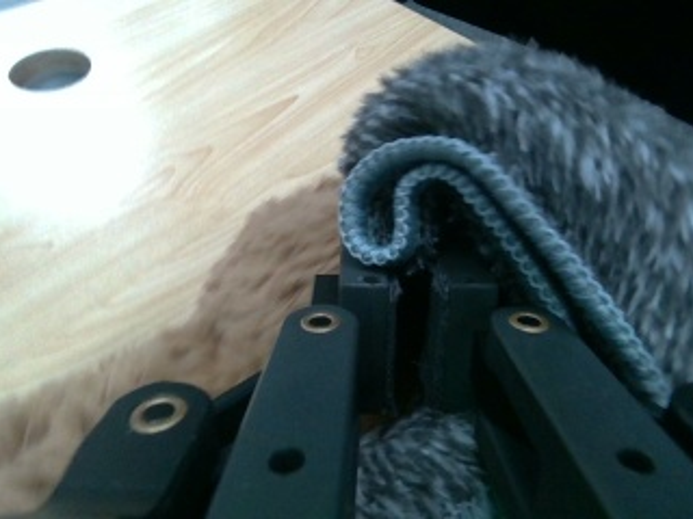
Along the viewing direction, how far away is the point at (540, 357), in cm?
6.6 cm
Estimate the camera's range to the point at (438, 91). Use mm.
91 mm
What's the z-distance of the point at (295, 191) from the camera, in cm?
27.1 cm
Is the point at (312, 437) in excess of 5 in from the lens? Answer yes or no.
No
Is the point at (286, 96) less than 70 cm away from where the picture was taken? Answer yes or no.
Yes
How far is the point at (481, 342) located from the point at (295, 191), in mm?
204 mm
